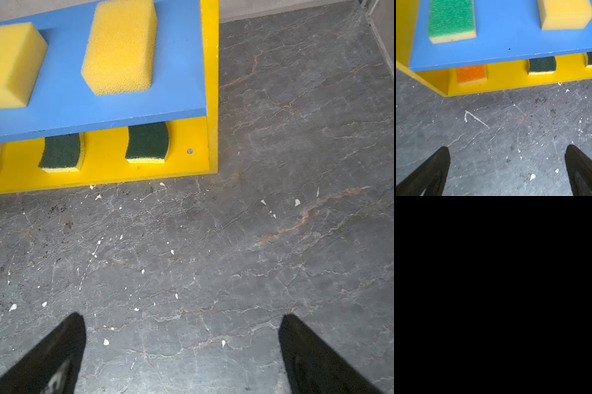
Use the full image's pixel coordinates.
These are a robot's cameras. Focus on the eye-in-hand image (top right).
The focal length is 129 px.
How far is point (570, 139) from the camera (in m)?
0.288
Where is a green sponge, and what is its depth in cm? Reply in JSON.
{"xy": [451, 8], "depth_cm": 20.1}
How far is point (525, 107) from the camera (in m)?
0.312
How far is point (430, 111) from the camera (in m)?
0.307
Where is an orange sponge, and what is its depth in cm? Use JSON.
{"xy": [471, 73], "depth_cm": 30.8}
